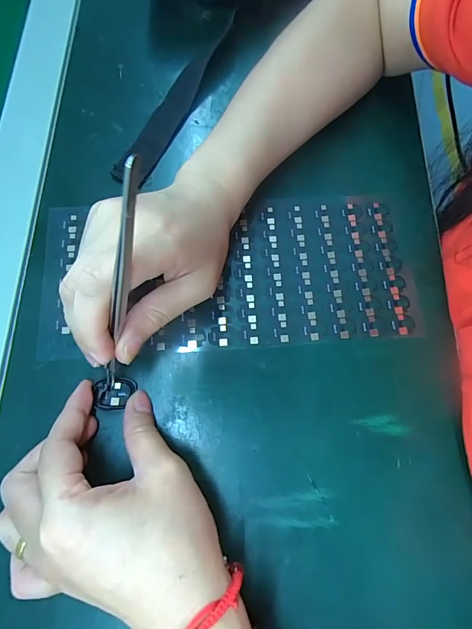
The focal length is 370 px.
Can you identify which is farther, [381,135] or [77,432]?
[381,135]

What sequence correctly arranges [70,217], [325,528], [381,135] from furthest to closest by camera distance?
[381,135] → [70,217] → [325,528]

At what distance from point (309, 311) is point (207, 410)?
9.6 centimetres

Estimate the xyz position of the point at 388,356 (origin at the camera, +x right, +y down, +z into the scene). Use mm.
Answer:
(103, 27, 256)

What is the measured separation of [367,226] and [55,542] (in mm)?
267

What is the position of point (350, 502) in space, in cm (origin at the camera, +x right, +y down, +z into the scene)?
(6.8, 11.2, 23.4)

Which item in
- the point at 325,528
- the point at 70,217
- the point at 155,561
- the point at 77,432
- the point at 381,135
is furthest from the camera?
the point at 381,135

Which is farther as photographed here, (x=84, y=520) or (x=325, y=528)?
(x=325, y=528)

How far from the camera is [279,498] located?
0.764 feet

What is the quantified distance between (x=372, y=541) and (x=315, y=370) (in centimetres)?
10.1

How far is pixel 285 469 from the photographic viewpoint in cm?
23.7

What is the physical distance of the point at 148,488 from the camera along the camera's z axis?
0.599 feet

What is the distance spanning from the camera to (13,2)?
1.04 m

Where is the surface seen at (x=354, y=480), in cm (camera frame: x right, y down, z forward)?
(7.2, 10.0, 23.7)

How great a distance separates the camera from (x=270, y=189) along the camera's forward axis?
279 millimetres

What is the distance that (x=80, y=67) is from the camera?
29.3 cm

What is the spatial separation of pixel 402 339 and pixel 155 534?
0.19 metres

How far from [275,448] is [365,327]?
0.333 feet

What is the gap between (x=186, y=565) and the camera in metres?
0.17

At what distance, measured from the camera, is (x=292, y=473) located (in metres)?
0.24

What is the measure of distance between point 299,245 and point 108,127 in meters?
0.18

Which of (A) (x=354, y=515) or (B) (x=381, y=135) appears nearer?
(A) (x=354, y=515)

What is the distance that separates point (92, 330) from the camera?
17.0 centimetres
